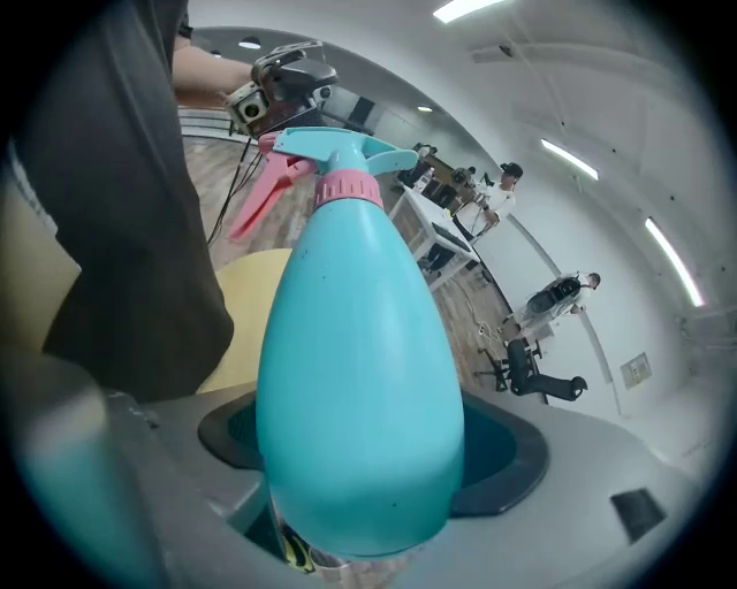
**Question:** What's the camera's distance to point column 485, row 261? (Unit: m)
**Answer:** Close to 4.487 m.

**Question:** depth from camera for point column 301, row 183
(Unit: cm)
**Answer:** Around 245.0 cm.

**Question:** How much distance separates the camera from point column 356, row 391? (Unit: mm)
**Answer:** 43 mm, roughly.

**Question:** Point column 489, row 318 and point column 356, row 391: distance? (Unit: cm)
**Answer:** Around 386.6 cm.

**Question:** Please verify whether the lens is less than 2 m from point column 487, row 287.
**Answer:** no

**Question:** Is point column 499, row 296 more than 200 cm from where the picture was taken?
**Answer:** yes

